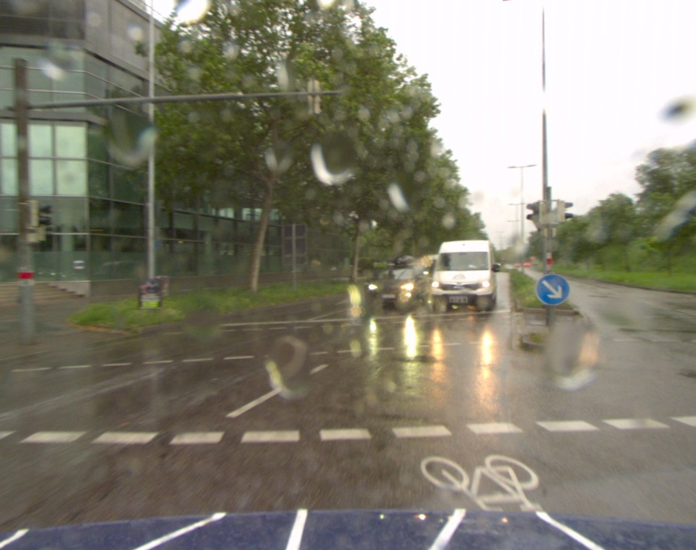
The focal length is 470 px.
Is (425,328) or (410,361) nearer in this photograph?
(410,361)

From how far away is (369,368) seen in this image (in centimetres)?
800

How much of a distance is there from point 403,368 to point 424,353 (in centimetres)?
141

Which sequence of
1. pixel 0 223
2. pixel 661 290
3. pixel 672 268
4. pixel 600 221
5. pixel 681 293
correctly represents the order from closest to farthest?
pixel 0 223
pixel 681 293
pixel 661 290
pixel 672 268
pixel 600 221

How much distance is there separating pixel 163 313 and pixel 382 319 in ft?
22.2

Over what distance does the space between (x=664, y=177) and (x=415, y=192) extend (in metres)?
38.4

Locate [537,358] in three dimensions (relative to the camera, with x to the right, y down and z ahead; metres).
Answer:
(3.26, 1.47, 8.58)

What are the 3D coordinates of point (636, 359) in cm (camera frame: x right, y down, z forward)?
(499, 149, 878)

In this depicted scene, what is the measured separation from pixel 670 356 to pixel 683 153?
60926 mm

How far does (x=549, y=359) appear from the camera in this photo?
8.63m

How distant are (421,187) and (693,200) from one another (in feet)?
54.2

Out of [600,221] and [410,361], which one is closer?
[410,361]

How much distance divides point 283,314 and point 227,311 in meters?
2.26

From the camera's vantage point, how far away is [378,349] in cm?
964

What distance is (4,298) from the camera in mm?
19298

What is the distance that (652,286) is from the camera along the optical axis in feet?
108

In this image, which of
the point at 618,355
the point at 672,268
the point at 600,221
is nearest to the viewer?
the point at 618,355

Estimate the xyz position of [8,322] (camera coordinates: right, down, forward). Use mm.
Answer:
(-10794, 1504, 13763)

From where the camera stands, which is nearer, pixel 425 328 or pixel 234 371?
pixel 234 371

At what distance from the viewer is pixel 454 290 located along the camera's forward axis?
16.1 metres

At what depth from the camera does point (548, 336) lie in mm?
11349

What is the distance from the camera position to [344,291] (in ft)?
92.3

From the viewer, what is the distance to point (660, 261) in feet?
199
